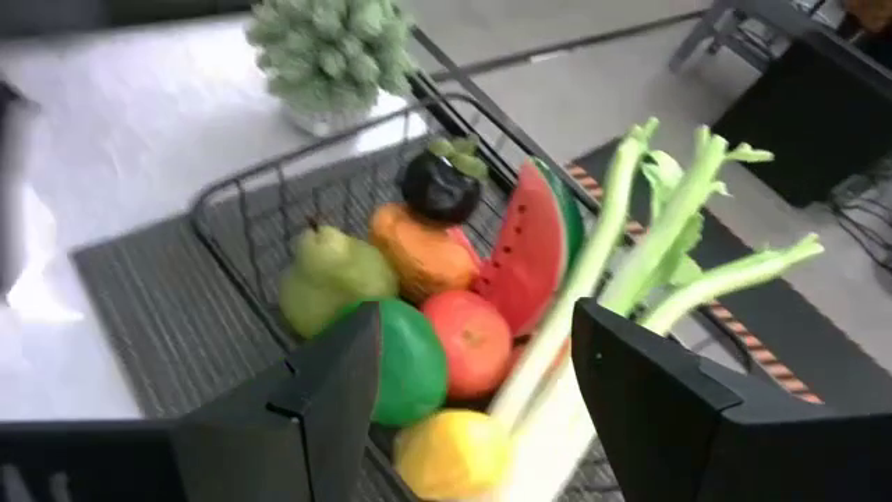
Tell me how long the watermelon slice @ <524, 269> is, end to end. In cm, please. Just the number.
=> 10.1
